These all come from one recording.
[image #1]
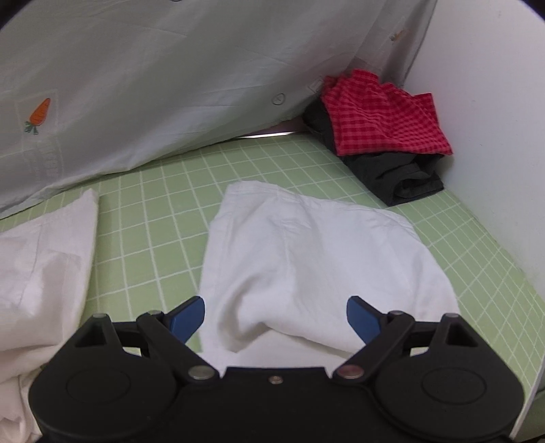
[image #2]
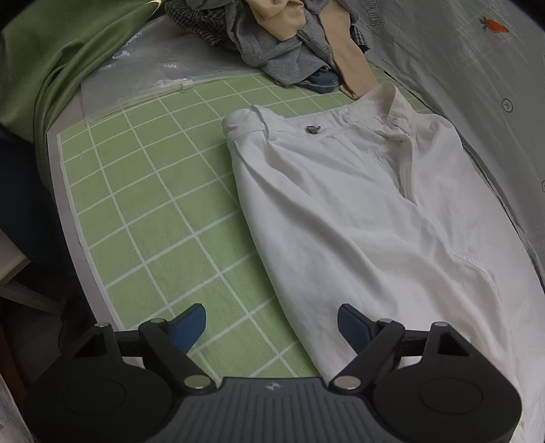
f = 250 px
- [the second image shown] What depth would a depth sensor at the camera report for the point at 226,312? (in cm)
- 17.7 cm.
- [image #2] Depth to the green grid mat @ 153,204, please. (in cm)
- 19.5 cm.
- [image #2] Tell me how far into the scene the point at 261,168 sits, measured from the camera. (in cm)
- 19.4 cm.
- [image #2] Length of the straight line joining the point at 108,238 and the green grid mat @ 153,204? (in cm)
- 4.8 cm.
